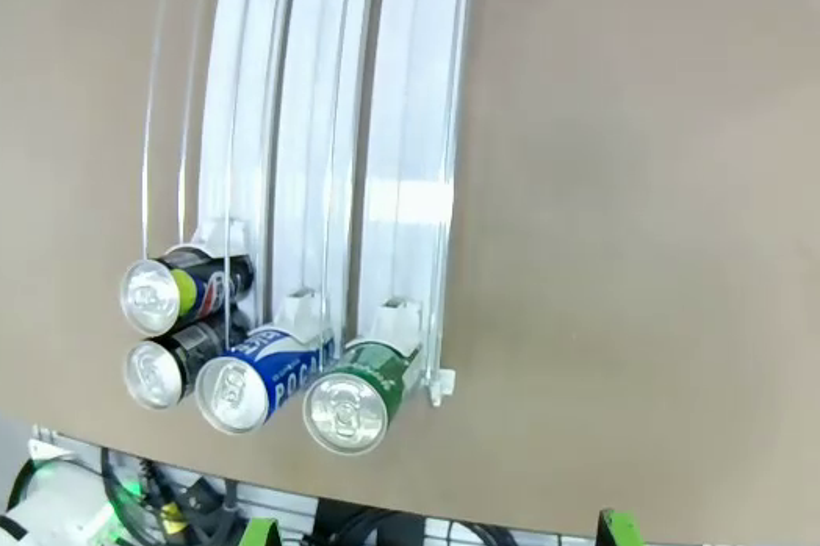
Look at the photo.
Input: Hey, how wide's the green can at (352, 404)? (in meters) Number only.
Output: 0.047
